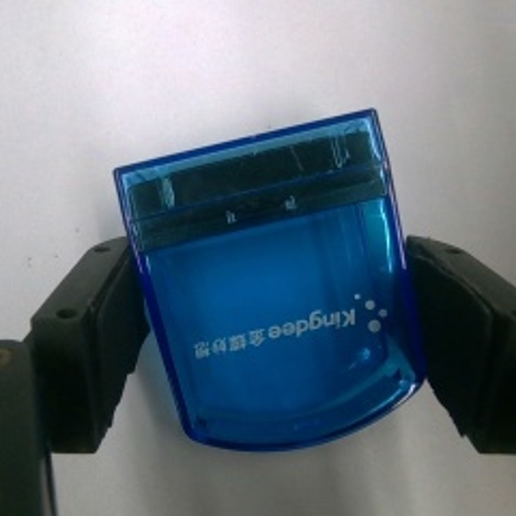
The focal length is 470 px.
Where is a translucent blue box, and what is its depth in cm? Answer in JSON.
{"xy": [261, 218], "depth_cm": 7.8}
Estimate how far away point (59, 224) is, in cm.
10.8
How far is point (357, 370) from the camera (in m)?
0.080
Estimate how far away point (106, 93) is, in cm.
10.7
